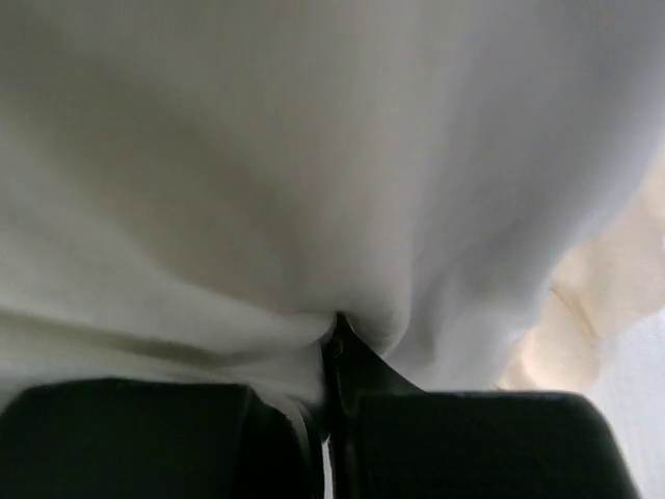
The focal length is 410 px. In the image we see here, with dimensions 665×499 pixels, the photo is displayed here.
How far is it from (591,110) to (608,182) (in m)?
0.024

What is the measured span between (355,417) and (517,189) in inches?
5.04

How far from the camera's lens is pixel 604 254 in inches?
5.50

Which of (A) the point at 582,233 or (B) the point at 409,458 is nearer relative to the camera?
(B) the point at 409,458

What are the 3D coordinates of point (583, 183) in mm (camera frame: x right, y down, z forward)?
(84, -23, 136)

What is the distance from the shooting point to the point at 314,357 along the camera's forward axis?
0.310ft

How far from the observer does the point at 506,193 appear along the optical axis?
0.143 meters

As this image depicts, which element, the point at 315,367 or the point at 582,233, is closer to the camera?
the point at 315,367

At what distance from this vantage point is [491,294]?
157 mm

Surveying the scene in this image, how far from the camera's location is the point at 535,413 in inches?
1.31

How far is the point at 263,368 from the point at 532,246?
11.1 cm

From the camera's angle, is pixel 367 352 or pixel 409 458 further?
pixel 367 352

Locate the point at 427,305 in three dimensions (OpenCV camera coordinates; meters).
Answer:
(0.037, 0.020, 0.157)

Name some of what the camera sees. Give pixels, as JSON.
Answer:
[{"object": "cream frill", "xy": [603, 303]}]

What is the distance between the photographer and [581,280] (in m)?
0.146

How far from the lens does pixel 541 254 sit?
5.85 inches

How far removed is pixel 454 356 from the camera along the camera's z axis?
167 millimetres
